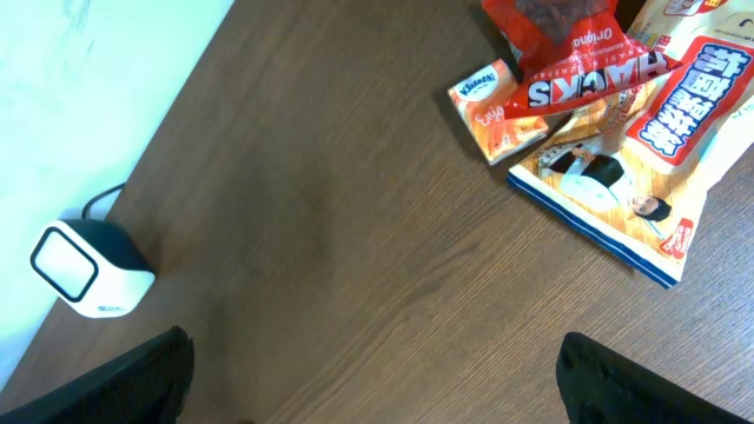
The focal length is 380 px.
Relative to the packets, is the scanner on the left or the right in the image? left
To be at the packets, must the scanner go farther from the camera or closer to it? closer
Given a maximum jaw aperture of 200 mm, is the scanner narrow enough to be grasped between the jaws? Yes
In the image, to move the scanner to the packets, is the direction down or up? up
